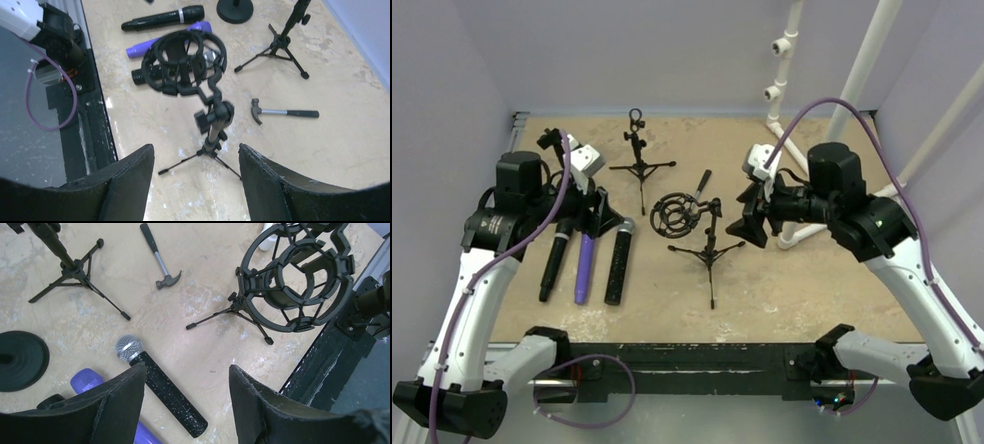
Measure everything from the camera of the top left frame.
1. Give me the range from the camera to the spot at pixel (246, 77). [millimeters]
527 millimeters.
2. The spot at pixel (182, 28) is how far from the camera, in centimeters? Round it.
57 centimeters.
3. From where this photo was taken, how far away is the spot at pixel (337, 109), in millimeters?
502 millimeters.
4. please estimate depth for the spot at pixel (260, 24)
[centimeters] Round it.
58 centimeters.
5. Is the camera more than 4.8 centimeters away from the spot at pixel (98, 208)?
Yes.
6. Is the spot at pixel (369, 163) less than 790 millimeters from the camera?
Yes.
